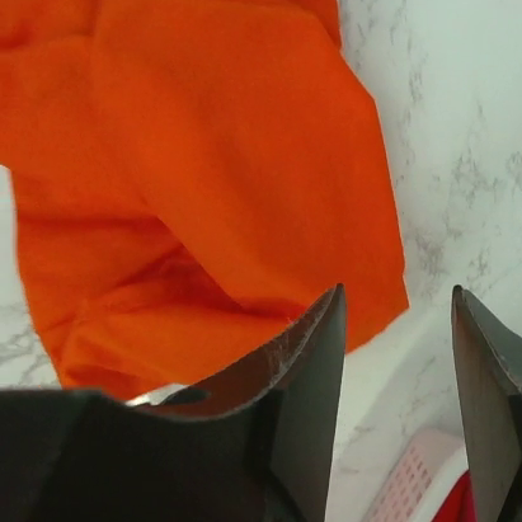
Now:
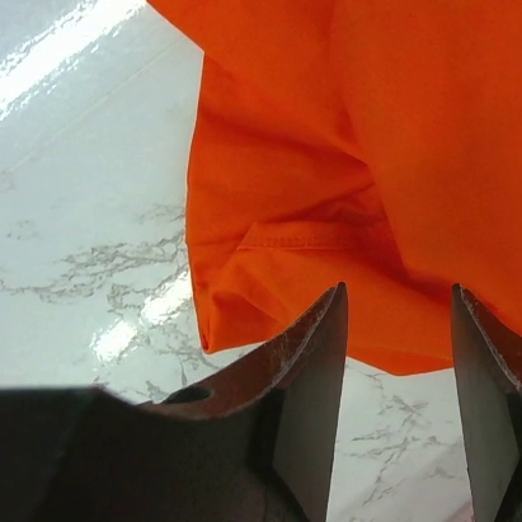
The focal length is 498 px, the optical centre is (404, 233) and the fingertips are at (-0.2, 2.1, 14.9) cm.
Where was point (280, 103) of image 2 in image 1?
[88, 192]
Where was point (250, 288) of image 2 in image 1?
[98, 355]
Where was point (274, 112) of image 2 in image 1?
[87, 200]
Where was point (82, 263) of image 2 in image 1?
out of view
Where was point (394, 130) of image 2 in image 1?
[176, 188]
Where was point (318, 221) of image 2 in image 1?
[150, 281]
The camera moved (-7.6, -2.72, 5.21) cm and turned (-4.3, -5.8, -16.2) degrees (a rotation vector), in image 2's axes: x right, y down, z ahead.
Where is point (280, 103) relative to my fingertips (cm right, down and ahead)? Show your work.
In image 1: (88, 192)
Lens distortion: small
With the camera's turn undone = (88, 192) rotated by (4.3, 5.8, 16.2) degrees = (178, 81)
Parallax in x = 178 - 280 = -102 px
Pixels from centre = 178 - 404 = -226 px
Depth = (focal length * move right - pixels from centre * move ahead) / parallax = (498 * (-7.6) - (-226) * 5.21) / (-102) = (-3784.8 - (-1177.46)) / (-102) = -2607.34 / (-102) = 25.6 cm
Right of the camera = (x - centre x) * depth / focal length = (280 - 404) * 25.6 / 498 = -6.4 cm
Down from the camera = (y - centre y) * depth / focal length = (103 - 233) * 25.6 / 498 = -6.7 cm
From the fingertips = (right, down, depth) - fingertips = (-6.4, -6.7, 25.6) - (-0.2, 2.1, 14.9) = (-6.2, -8.8, 10.7) cm
Between the fingers? no
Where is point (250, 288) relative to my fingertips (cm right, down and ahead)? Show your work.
In image 1: (98, 355)
Lens distortion: small
With the camera's turn undone = (98, 355) rotated by (4.3, 5.8, 16.2) degrees = (150, 234)
Parallax in x = 150 - 250 = -100 px
Pixels from centre = 150 - 404 = -254 px
Depth = (focal length * move right - pixels from centre * move ahead) / parallax = (498 * (-7.6) - (-254) * 5.21) / (-100) = (-3784.8 - (-1323.34)) / (-100) = -2461.46 / (-100) = 24.6 cm
Right of the camera = (x - centre x) * depth / focal length = (250 - 404) * 24.6 / 498 = -7.6 cm
Down from the camera = (y - centre y) * depth / focal length = (288 - 233) * 24.6 / 498 = 2.7 cm
From the fingertips = (right, down, depth) - fingertips = (-7.6, 2.7, 24.6) - (-0.2, 2.1, 14.9) = (-7.4, 0.6, 9.7) cm
Between the fingers? no
